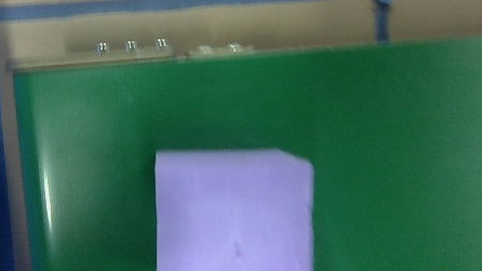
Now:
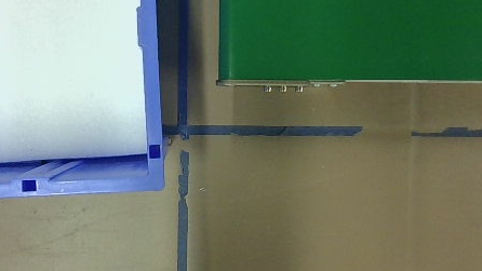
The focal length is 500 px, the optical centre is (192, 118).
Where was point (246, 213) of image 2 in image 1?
out of view
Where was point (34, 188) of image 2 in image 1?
out of view
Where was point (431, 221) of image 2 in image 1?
out of view
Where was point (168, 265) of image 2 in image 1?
out of view
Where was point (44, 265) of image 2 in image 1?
out of view
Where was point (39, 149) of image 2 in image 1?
out of view
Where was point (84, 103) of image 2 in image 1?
out of view
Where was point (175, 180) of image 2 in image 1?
out of view
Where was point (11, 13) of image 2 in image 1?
out of view
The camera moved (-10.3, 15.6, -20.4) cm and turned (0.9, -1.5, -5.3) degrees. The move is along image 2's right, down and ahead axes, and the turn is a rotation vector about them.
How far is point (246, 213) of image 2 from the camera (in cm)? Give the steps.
In image 1: out of view, so can't triangulate
Depth by eye ≈ 50.9 cm
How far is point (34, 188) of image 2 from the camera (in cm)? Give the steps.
In image 1: out of view, so can't triangulate
Depth by eye ≈ 36.6 cm
